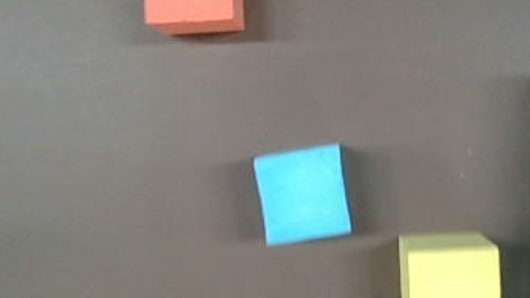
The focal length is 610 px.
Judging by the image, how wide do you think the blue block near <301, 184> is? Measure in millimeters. My estimate is 57 mm.
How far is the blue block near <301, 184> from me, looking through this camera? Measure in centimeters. The camera is 42.2 cm from the blue block near <301, 184>.
